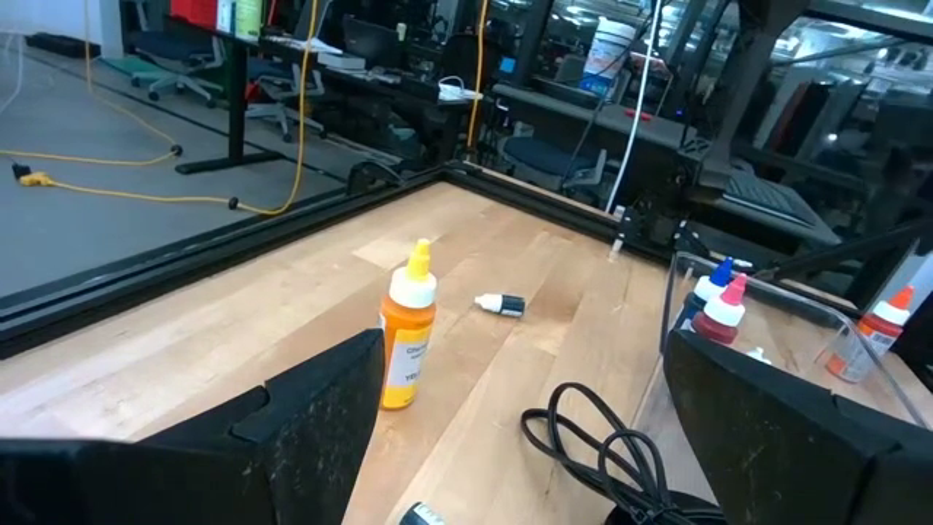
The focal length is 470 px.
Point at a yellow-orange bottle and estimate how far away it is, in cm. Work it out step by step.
Location: (406, 312)
Opposite edges: (383, 323), (431, 325)
Size in pixels = √((431 − 383)² + (325 − 323)²) = 48 px
True size ≈ 3.0 cm
Distance from the camera = focal length × true size / size in pixels = 470 × 3.0 / 48 = 29.4 cm
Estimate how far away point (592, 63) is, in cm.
136.4
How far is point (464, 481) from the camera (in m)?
0.288
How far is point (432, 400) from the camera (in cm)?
34.6
